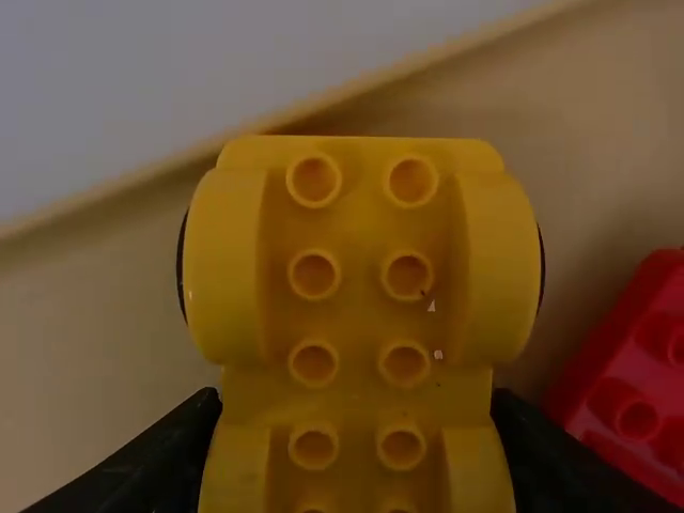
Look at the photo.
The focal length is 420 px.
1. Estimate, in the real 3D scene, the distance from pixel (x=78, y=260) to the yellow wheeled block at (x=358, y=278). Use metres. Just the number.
0.068
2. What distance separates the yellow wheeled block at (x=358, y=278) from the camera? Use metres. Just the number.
0.074
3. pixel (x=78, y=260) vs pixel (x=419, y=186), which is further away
pixel (x=78, y=260)
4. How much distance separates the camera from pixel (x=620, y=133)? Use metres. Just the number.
0.094
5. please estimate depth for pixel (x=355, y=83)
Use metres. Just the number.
0.092
